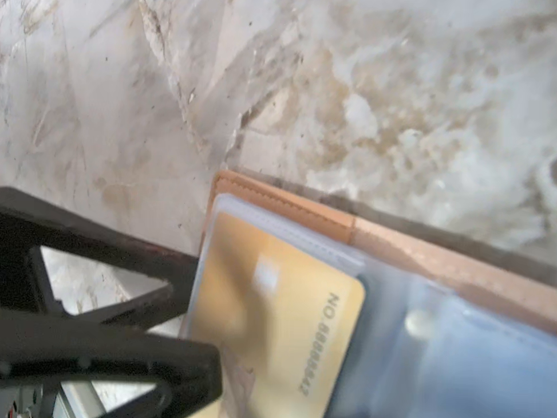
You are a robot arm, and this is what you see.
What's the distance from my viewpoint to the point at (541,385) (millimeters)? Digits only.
74

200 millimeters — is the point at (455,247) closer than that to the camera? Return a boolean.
true

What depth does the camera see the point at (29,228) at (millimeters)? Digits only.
113

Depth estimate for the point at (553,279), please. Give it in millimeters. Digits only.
79

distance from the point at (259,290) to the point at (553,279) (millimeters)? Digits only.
64

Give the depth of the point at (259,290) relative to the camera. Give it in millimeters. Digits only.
108

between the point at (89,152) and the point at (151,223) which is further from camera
point at (89,152)

